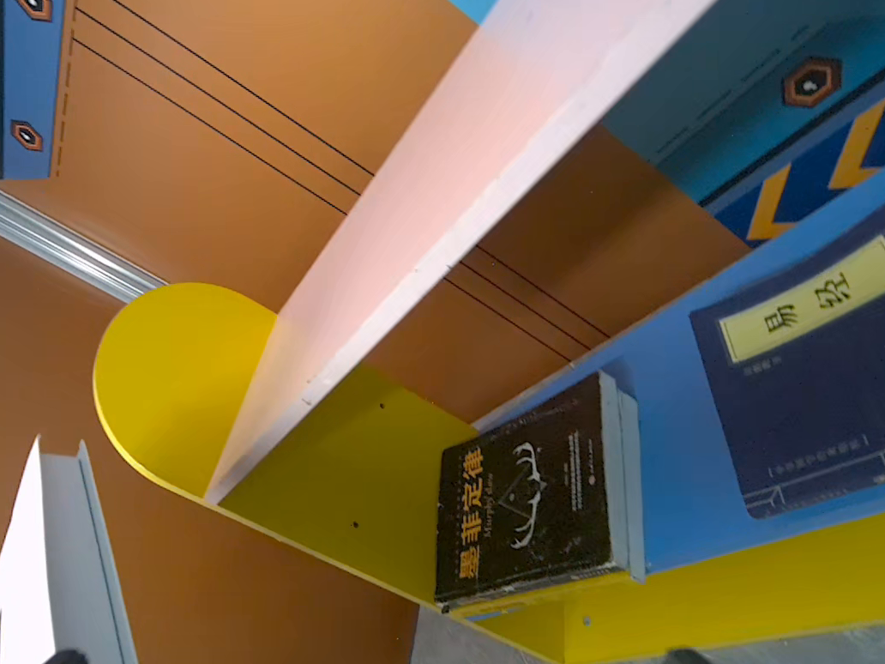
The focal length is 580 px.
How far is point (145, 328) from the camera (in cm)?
51.9
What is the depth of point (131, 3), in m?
0.611
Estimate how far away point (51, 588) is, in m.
0.228
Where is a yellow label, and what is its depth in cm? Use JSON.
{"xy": [867, 274], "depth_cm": 31.6}
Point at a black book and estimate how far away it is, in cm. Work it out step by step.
Location: (541, 485)
Endpoints: (520, 416), (548, 585)
Size in the image = sqrt((548 - 520)^2 + (585 - 416)^2) = 171 px
Actual size ≈ 14.5 cm
Distance from the camera = focal length * actual size / size in the image = 580 * 14.5 / 171 = 49.2 cm
